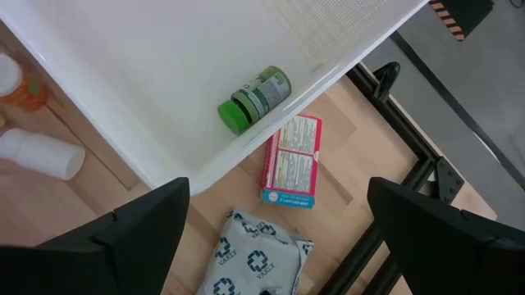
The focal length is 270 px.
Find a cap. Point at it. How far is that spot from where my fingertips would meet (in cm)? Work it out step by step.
Where the fingertips would meet: at (287, 193), depth ≈ 10.9 cm
Cap: at (234, 118), depth ≈ 33.5 cm
Ahead = object depth − fingertip depth = 33.5 − 10.9 = 22.6 cm
Right of the fingertips ≈ -4.4 cm
Down from the fingertips ≈ -5.6 cm
Distance = √(ahead² + right² + down²) = √(22.6² + (-4.4)² + (-5.6)²) = 23.7 cm
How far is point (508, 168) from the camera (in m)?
1.670
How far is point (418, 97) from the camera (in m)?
1.574
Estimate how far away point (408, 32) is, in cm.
163.3
